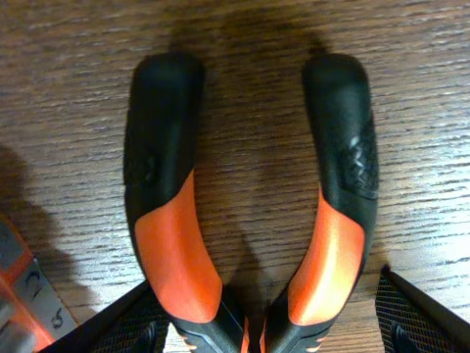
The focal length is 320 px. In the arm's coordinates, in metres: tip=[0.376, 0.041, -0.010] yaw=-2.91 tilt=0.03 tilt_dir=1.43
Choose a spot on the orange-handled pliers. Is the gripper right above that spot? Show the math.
Orange-handled pliers: pixel (209, 319)
Going straight down, the gripper lands at: (272, 289)
Offset right in the picture: about -0.016 m
Offset up in the picture: about 0.005 m, ignoring height (the point only appears below the landing spot because of the viewpoint)
Picture right, in the arm's axes = (cos(yaw), sin(yaw)) = (cos(-2.91), sin(-2.91)) = (-0.973, -0.230)
Picture up, in the arm's axes = (-sin(yaw), cos(yaw)) = (0.230, -0.973)
Move = offset right * picture right + offset up * picture up = -0.016 * (-0.973, -0.230) + 0.005 * (0.230, -0.973) = (0.017, -0.001) m
New position = tip + move = (0.376, 0.041) + (0.017, -0.001) = (0.393, 0.040) m
Length of the move = sqrt(0.017^2 + (-0.001)^2) = 0.017 m
Lined up (within 0.02 m)? 0.017 < 0.02, so yes
